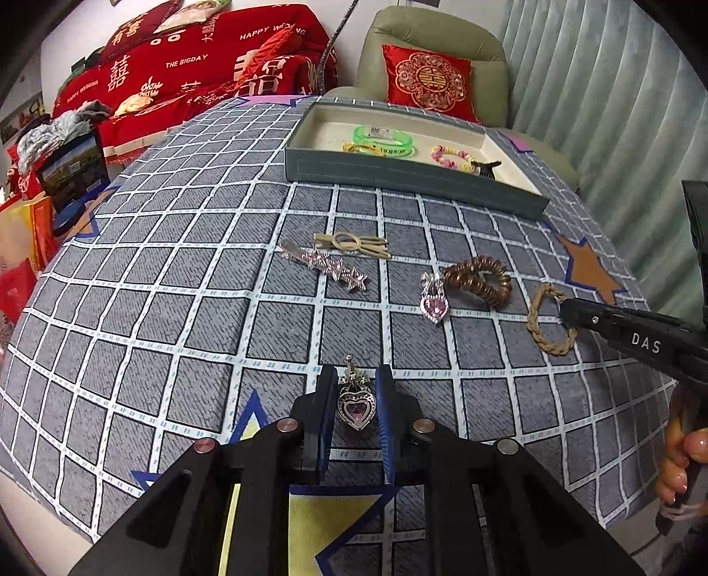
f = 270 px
1. depth from camera for the pink stone at 356,406
Give it in cm. No need to be exact. Return JSON.
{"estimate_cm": 12}
2. Depth reading at the grey grid-patterned tablecloth at 177,310? Give it in cm. No need to be exact. Return JSON.
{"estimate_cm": 15}
3. How far are the beige clip at 354,244 and pixel 294,528 from each other? Give it in cm. No need to be exact. Return JSON.
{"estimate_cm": 18}
4. how far apart the grey grid-patterned tablecloth at 177,310 and the silver star hair clip at 328,266
Give it in cm. No need to be exact. Return JSON.
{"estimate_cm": 10}
